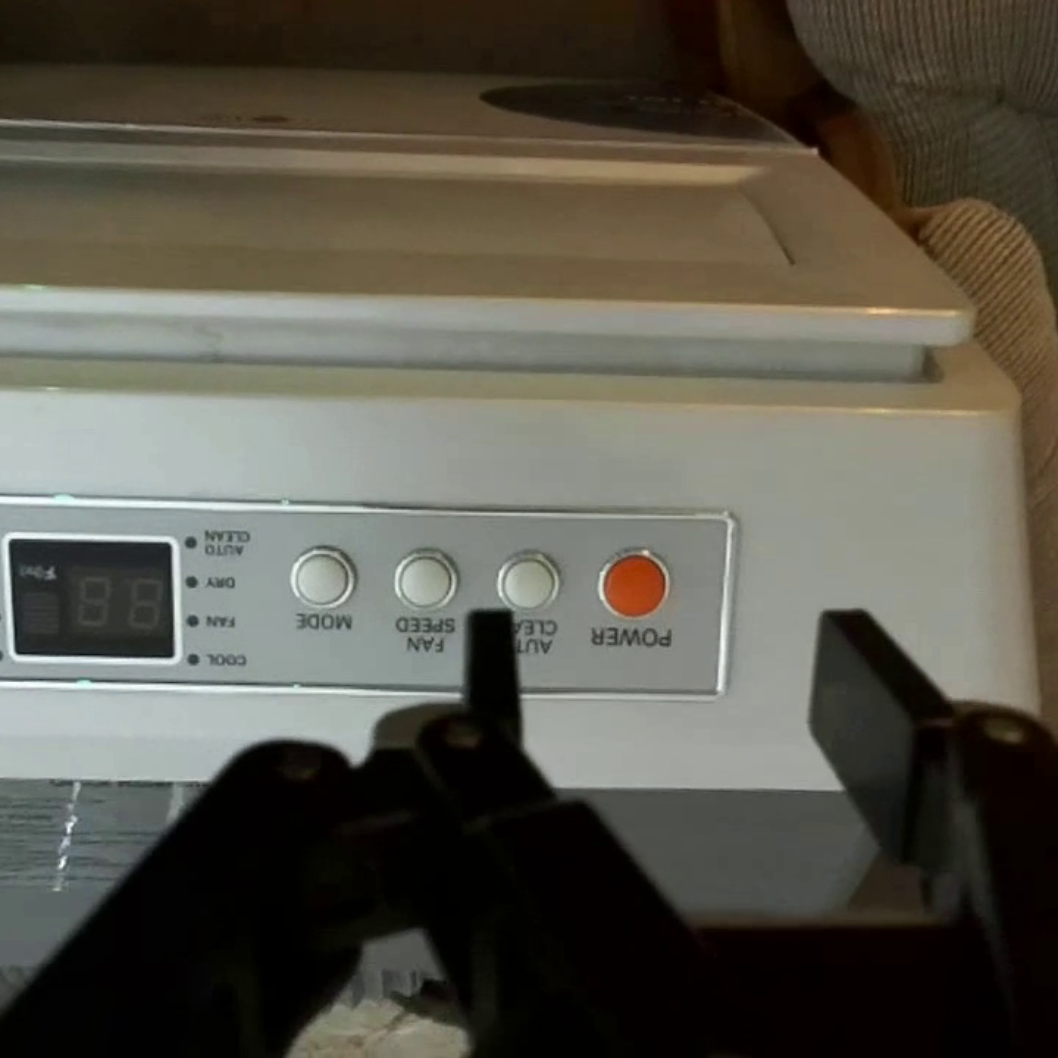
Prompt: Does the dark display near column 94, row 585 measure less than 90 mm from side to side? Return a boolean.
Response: True

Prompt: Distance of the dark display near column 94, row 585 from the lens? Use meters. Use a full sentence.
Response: The distance from the camera to the dark display near column 94, row 585 is 0.267 m.

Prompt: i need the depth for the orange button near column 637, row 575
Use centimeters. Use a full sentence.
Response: From the viewpoint of this photo, the orange button near column 637, row 575 is 27.0 cm away.

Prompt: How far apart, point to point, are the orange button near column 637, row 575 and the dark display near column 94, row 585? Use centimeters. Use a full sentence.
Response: The segment joining the orange button near column 637, row 575 and the dark display near column 94, row 585 has a length of 13.5 cm.

